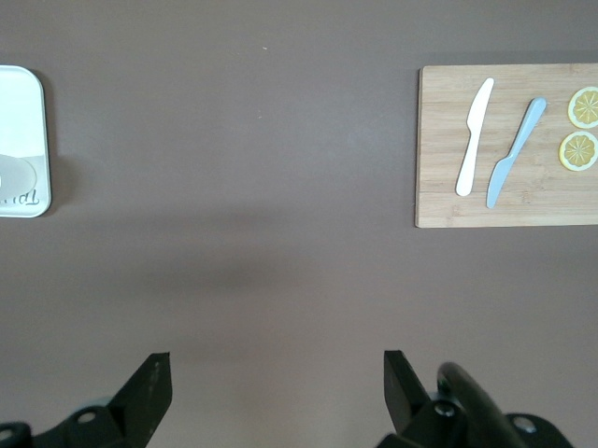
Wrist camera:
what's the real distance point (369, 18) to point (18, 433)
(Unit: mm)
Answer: 580
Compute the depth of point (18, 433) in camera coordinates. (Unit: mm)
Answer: 96
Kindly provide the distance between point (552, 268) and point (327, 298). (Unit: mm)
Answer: 369
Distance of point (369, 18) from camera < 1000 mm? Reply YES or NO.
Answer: YES
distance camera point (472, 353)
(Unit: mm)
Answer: 604
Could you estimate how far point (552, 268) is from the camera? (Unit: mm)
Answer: 581
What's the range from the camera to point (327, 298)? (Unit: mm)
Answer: 586
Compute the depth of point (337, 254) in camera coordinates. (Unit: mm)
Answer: 574
